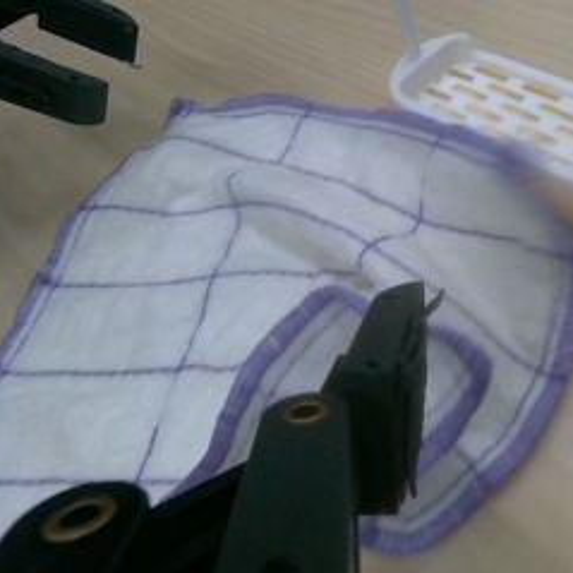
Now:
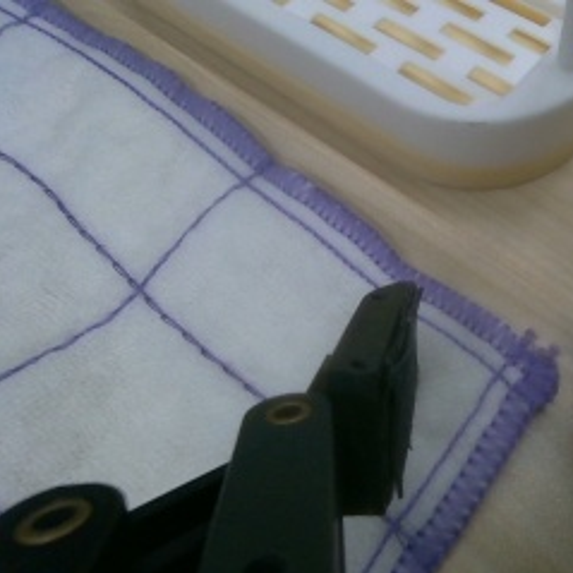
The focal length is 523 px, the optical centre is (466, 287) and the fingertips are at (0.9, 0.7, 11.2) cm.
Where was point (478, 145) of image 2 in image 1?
out of view
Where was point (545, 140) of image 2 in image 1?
out of view
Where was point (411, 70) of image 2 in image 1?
out of view
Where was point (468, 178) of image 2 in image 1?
out of view
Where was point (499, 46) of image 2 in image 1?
out of view
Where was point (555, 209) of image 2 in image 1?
out of view
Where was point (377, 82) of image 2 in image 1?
out of view
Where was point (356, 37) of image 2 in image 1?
[564, 159]
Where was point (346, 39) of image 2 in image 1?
[559, 160]
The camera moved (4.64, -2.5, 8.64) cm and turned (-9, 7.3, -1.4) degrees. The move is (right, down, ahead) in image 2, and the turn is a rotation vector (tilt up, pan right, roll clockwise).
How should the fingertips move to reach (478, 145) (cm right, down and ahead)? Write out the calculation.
In image 1: out of view, so can't triangulate
Depth ≈ 11.8 cm
Right of the camera = (x − centre x) × depth / focal length = (478 − 466) × 11.8 / 523 = 0.3 cm
Down from the camera = (y − centre y) × depth / focal length = (145 − 287) × 11.8 / 523 = -3.2 cm
From the fingertips = (right, down, depth) − fingertips = (0.3, -3.2, 11.8) − (0.9, 0.7, 11.2) = (-0.6, -3.9, 0.6) cm
Would the fingertips close on that exact spot? no
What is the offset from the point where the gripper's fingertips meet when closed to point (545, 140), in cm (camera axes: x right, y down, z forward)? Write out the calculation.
In image 1: out of view, so can't triangulate
Depth ≈ 12.2 cm
Right of the camera = (x − centre x) × depth / focal length = (545 − 466) × 12.2 / 523 = 1.8 cm
Down from the camera = (y − centre y) × depth / focal length = (140 − 287) × 12.2 / 523 = -3.4 cm
From the fingertips = (right, down, depth) − fingertips = (1.8, -3.4, 12.2) − (0.9, 0.7, 11.2) = (0.9, -4.1, 1.0) cm
Would the fingertips close on that exact spot? no
